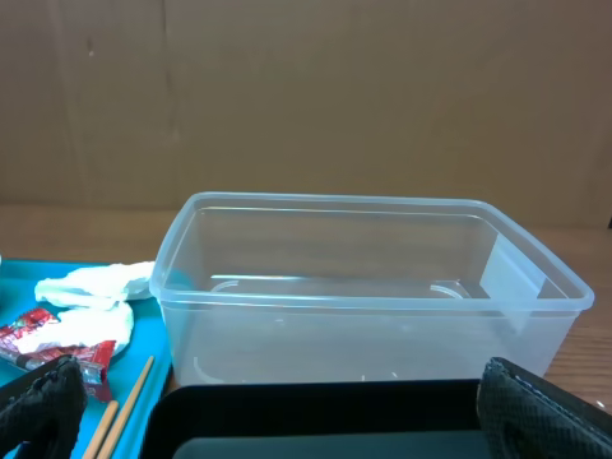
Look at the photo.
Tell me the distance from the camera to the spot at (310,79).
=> 55.3 cm.
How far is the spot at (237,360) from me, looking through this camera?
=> 31.1 cm.
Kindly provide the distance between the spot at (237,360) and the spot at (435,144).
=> 43.2 cm.
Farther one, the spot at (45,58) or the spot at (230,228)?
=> The spot at (45,58).
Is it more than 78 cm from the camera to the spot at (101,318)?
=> No.
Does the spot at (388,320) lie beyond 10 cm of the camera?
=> Yes.
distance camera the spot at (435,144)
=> 60.0 cm.
